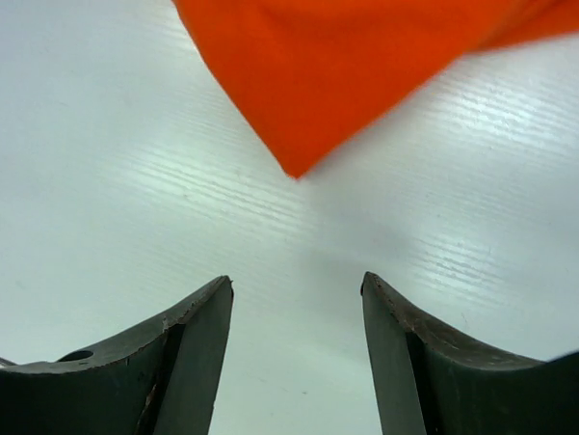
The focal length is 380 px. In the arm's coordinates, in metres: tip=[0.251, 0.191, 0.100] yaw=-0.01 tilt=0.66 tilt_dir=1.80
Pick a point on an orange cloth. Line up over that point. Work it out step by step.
Orange cloth: at (311, 69)
Spot straight below the gripper: (326, 237)
Error right in the image ≈ -0.005 m
Error up in the image ≈ 0.090 m
Image right, in the arm's axes = (cos(yaw), sin(yaw)) = (cos(-0.01), sin(-0.01)) = (1.000, -0.010)
Image up, in the arm's axes = (-sin(yaw), cos(yaw)) = (0.010, 1.000)
Move = error right × image right + error up × image up = -0.005 × (1.000, -0.010) + 0.090 × (0.010, 1.000) = (-0.004, 0.090) m
Goal = tip + move = (0.251, 0.191) + (-0.004, 0.090) = (0.247, 0.281) m
Length of the move = √((-0.004)² + 0.090²) = 0.090 m
Lined up already (within 0.02 m)? 0.090 ≥ 0.02, so no
